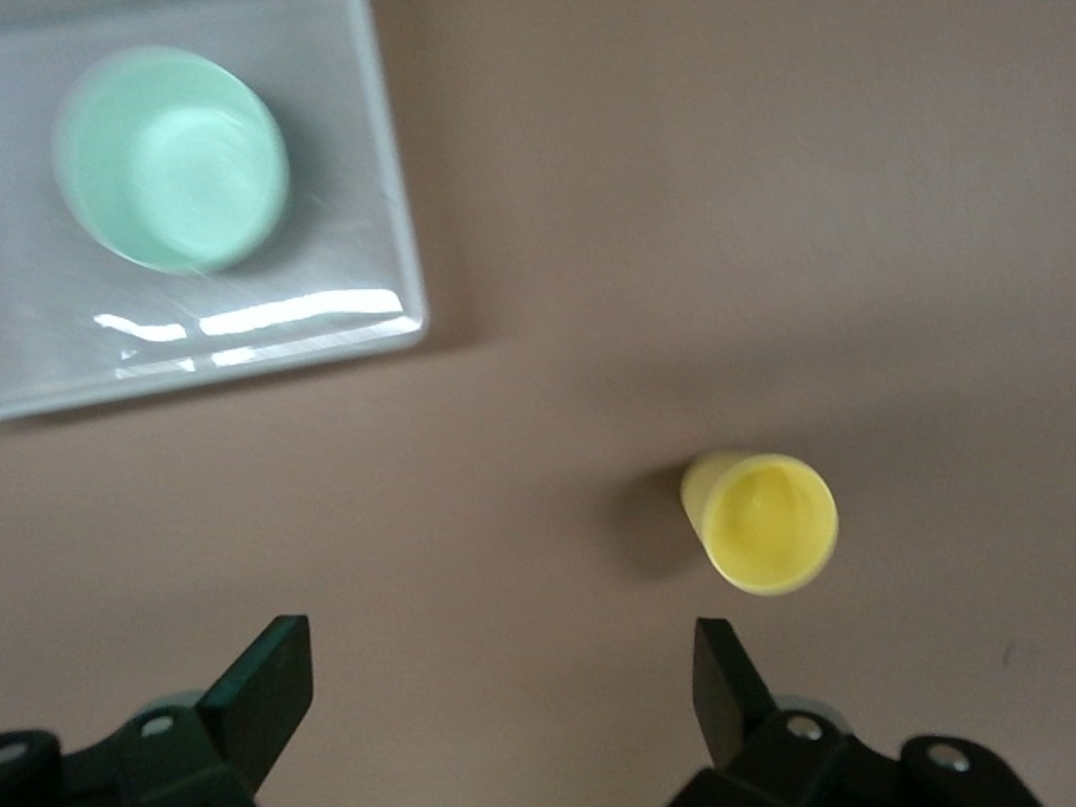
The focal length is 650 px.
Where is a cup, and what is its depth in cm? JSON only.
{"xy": [760, 511], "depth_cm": 42.9}
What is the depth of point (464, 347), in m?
0.427
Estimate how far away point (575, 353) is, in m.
0.431
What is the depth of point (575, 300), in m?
0.428
